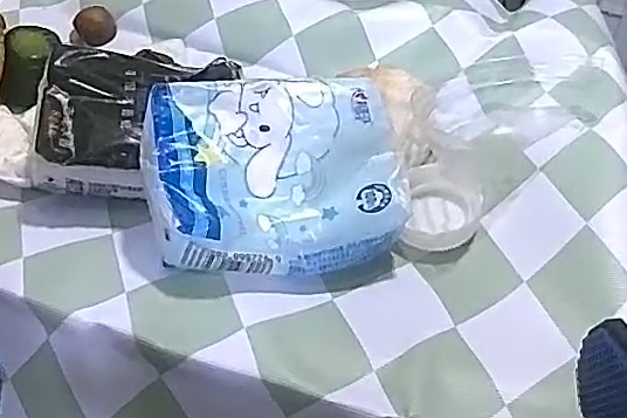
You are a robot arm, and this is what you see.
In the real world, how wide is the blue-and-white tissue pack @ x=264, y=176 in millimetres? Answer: 78mm.
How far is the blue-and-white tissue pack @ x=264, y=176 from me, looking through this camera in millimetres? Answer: 216mm.
